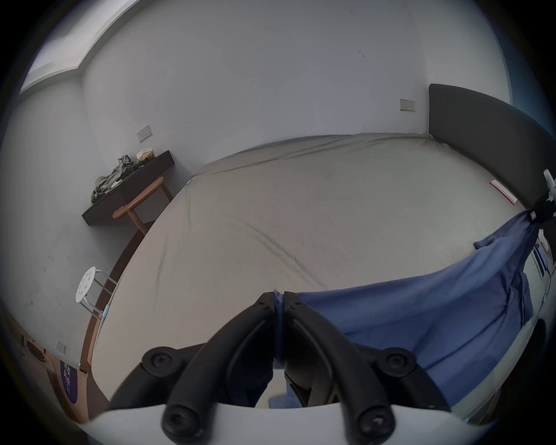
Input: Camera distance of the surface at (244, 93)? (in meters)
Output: 0.88 meters or so.
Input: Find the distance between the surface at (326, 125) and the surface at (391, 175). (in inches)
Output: Close to 29 inches.
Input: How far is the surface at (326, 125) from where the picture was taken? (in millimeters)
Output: The depth is 1025 millimeters.
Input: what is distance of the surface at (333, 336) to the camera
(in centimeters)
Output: 6 centimeters or so.
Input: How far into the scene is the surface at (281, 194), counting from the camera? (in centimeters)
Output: Depth: 56 centimeters.
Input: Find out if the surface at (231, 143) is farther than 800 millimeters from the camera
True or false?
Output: True
